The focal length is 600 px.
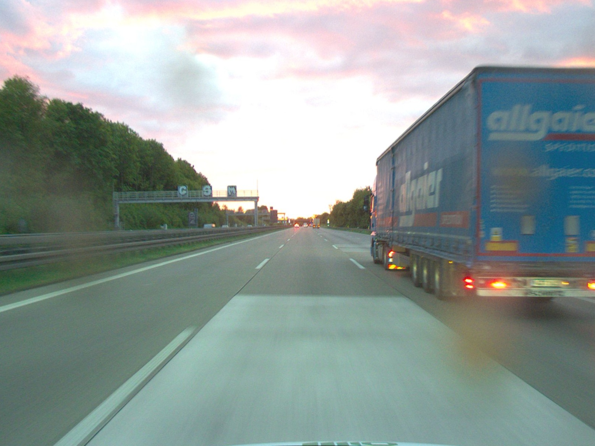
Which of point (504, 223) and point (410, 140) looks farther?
point (410, 140)

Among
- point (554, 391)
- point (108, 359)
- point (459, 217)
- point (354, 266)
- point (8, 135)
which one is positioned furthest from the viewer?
point (8, 135)

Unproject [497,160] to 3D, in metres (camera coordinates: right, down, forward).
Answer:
(2.94, -0.88, 8.72)

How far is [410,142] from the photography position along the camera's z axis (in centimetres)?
1625

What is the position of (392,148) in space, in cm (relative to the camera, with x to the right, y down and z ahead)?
(308, -231, 1936)

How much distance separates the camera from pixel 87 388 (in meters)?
5.55

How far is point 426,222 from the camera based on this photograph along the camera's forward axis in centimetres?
1377

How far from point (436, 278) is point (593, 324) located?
427cm

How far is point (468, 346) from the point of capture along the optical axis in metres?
7.50

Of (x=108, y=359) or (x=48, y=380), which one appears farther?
(x=108, y=359)

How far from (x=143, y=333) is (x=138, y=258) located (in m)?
15.8

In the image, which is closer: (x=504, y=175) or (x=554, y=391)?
(x=554, y=391)

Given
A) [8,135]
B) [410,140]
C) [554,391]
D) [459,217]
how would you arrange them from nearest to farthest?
[554,391]
[459,217]
[410,140]
[8,135]

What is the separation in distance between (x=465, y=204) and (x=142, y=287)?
7691 millimetres

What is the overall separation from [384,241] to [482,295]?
1179 cm

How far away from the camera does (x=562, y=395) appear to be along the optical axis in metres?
5.28

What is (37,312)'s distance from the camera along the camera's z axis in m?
10.2

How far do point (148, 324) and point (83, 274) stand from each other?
9.04 metres

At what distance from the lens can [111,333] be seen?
27.2ft

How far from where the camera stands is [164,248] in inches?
1156

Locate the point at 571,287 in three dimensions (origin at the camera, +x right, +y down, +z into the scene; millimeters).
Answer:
(4083, 915, 8808)

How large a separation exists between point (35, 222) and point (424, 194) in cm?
6659

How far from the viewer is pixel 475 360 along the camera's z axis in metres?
6.60
